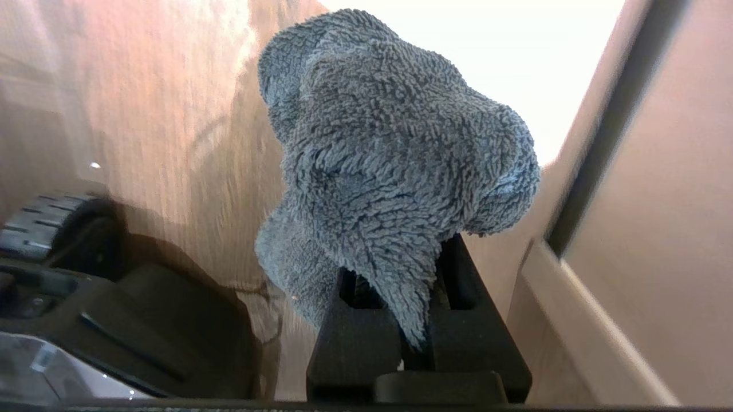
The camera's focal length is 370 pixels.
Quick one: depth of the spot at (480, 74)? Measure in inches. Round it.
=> Approx. 17in
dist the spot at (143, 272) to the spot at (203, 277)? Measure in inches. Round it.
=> Approx. 4in
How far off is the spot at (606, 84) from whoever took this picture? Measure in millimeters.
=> Approx. 417mm
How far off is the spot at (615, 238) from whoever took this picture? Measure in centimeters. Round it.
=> Approx. 38cm
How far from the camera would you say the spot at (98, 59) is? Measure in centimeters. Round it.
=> Approx. 42cm
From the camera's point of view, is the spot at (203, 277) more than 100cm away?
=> No
